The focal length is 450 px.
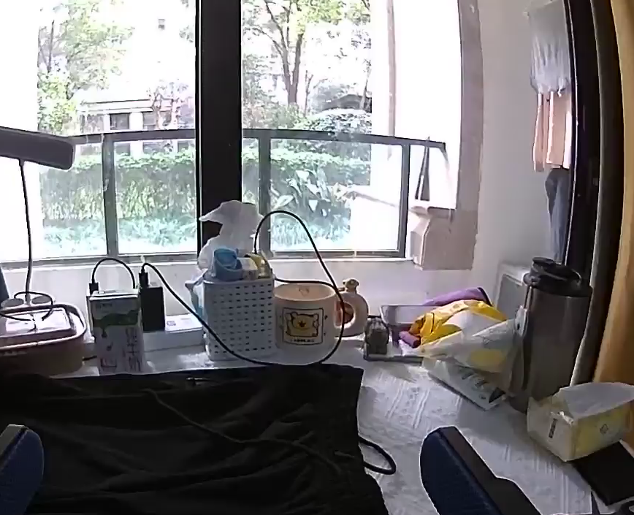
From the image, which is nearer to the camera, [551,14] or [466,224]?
[551,14]

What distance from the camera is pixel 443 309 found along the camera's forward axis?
61.4 centimetres

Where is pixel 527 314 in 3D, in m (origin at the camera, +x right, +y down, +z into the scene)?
(0.236, 0.056, 0.456)

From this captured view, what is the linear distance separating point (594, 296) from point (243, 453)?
72.5cm

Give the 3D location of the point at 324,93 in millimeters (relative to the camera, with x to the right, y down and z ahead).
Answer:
(64, -854, 2234)

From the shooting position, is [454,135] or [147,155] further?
[454,135]

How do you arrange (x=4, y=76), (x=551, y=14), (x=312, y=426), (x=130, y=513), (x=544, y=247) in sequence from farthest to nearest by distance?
(x=544, y=247) > (x=4, y=76) > (x=551, y=14) > (x=312, y=426) > (x=130, y=513)

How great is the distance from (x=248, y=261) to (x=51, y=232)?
1.835 metres

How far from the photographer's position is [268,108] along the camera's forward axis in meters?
2.172

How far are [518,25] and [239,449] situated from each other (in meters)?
2.290

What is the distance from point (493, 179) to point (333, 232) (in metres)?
0.933

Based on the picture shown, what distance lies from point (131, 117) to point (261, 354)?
176.4 cm

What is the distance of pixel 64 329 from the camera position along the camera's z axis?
531mm

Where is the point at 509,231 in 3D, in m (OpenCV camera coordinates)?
(1.054, -0.156, 2.288)

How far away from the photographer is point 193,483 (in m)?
0.327

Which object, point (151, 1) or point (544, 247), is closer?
point (151, 1)

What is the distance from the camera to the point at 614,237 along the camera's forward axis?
71.6 cm

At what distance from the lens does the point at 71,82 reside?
1.811 metres

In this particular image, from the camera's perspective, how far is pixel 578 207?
0.914m

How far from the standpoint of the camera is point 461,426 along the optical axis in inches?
17.83

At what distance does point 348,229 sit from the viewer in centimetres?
244.7

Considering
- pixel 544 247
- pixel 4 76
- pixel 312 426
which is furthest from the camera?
pixel 544 247

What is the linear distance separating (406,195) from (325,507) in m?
2.284
